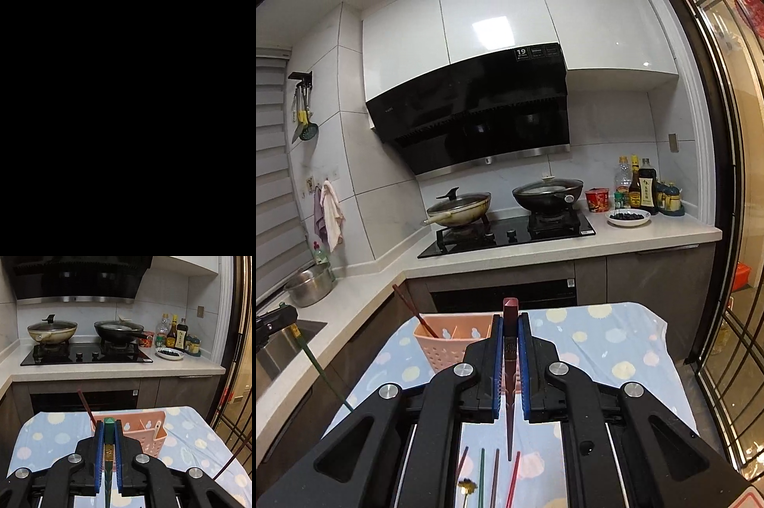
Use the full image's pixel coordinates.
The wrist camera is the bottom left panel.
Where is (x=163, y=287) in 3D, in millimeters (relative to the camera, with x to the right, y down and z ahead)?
(341, -801, 1296)

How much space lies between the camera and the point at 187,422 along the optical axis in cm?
62.6

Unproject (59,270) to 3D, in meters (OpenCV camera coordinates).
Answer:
(-0.410, -0.721, 0.874)

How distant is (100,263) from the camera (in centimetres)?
84.6

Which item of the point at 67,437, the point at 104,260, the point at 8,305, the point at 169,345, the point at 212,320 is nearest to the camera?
the point at 67,437

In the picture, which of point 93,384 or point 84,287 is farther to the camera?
point 84,287

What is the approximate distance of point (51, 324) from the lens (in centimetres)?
90.9

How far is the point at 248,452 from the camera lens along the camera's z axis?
904mm

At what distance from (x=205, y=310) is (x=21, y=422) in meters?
1.52

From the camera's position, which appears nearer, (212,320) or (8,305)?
(8,305)

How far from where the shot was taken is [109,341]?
42.19 inches

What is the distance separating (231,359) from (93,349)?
99.1cm

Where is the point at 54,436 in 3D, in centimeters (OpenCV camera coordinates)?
(-21.9, 17.0, 48.2)

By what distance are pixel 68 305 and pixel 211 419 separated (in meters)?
1.47

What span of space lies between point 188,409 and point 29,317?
49.13 inches

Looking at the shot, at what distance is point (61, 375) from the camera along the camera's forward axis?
78.3 centimetres

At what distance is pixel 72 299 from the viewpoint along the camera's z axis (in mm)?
1099

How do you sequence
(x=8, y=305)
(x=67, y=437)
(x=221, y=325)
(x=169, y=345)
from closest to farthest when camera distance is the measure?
(x=67, y=437), (x=8, y=305), (x=221, y=325), (x=169, y=345)

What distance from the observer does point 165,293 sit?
1.32 metres

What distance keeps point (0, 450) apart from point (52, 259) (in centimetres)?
100.8

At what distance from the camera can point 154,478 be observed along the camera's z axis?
5.9 centimetres

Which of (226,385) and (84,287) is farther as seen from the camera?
(226,385)

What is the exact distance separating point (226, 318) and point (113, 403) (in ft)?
3.14
